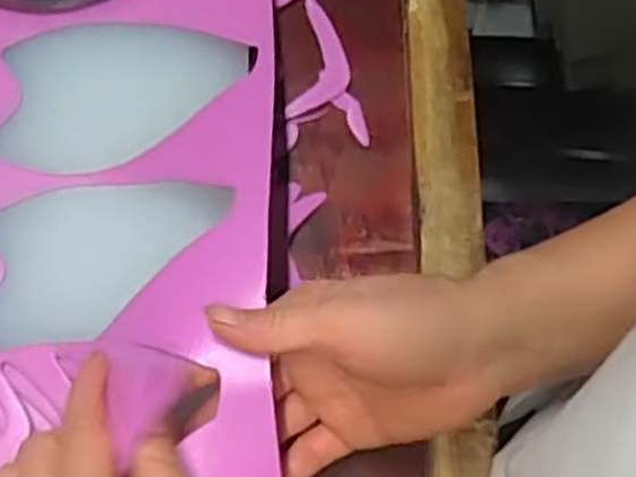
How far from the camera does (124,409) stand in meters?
0.338

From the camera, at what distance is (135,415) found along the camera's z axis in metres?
0.336

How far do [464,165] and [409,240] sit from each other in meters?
0.048

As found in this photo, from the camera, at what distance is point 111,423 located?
1.097 feet

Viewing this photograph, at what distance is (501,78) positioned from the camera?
3.348 ft

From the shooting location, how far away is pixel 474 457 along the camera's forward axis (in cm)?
40.7

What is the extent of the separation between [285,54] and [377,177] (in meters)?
0.090

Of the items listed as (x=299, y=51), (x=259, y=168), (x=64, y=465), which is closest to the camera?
(x=64, y=465)

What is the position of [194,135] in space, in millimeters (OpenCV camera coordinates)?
(-62, -51, 428)

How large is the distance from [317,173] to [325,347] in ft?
0.515

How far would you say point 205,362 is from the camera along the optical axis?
0.349 meters

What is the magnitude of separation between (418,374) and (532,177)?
99.7 cm

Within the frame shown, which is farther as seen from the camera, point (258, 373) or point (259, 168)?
point (259, 168)

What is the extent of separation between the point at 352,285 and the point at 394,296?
1.7 cm

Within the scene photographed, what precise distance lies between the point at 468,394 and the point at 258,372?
8.4 cm

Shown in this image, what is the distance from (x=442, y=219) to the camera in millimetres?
448

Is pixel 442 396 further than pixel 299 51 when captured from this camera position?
No

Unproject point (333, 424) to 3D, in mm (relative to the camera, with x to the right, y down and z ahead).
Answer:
(6, 83, 384)

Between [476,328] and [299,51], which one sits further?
[299,51]

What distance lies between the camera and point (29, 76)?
44.2 centimetres

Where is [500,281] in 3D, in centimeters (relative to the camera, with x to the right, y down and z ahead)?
(7.2, 1.7, 35.2)

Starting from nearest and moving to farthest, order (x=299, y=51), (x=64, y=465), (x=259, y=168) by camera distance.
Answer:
(x=64, y=465), (x=259, y=168), (x=299, y=51)

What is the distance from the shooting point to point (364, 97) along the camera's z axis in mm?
489
